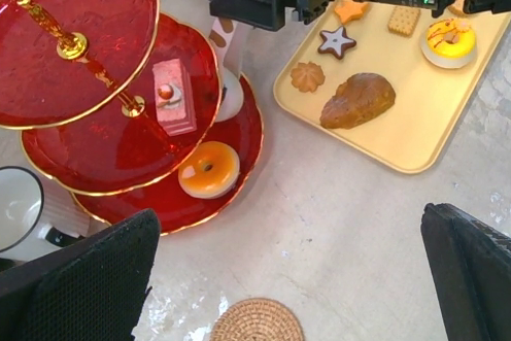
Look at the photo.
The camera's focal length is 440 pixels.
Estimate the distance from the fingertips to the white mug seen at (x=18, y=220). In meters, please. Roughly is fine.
0.42

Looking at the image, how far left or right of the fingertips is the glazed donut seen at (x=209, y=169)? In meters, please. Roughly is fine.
left by 0.12

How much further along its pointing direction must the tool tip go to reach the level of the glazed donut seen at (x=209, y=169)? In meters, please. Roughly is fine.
0.23

